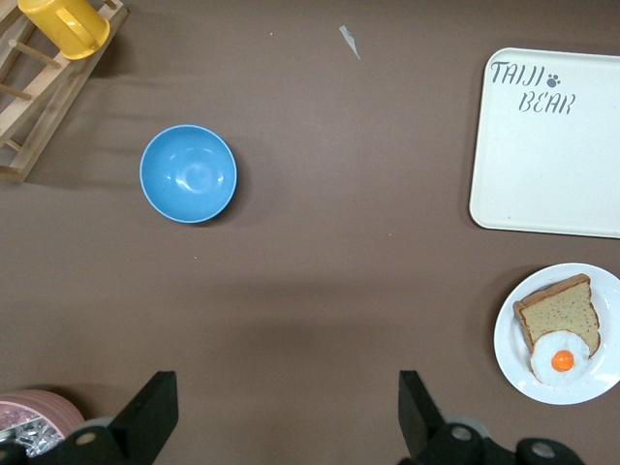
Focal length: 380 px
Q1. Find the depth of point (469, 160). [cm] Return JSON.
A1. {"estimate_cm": 56.7}

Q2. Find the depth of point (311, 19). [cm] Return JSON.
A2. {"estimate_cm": 55.3}

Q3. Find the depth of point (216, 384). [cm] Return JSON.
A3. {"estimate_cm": 60.4}

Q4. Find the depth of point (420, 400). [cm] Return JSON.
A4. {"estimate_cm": 12.3}

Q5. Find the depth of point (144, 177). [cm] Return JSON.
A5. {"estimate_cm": 52.8}

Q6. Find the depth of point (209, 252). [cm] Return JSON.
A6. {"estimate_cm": 58.4}

